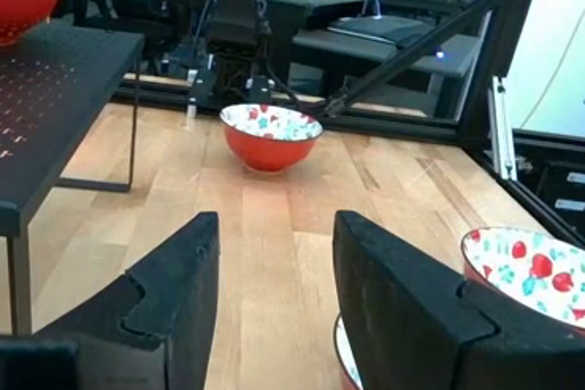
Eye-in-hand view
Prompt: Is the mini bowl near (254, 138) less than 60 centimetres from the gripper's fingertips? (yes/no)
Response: Yes

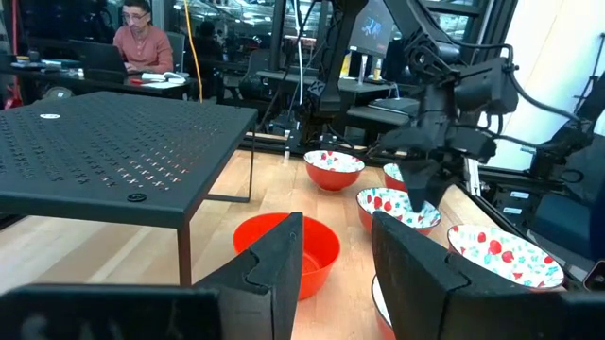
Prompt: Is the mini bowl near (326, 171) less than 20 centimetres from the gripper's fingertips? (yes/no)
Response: No

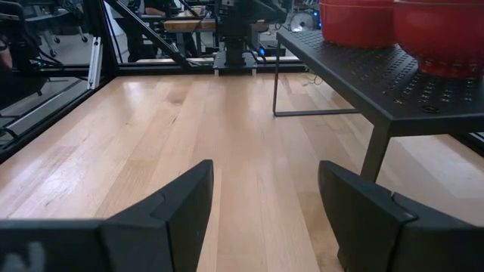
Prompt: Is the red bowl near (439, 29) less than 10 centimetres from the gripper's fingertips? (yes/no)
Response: No

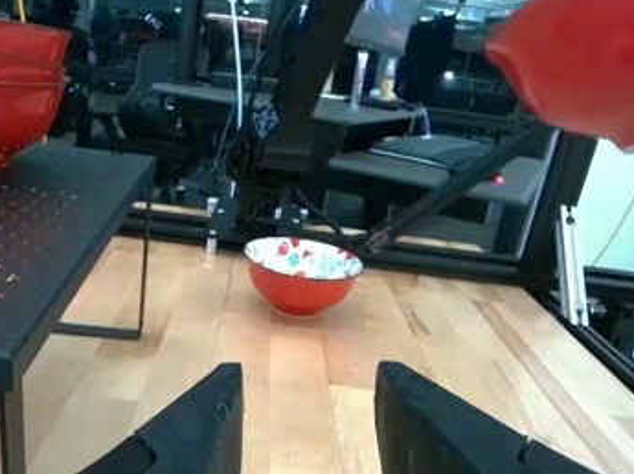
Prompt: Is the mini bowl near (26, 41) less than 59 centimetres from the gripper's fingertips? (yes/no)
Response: Yes

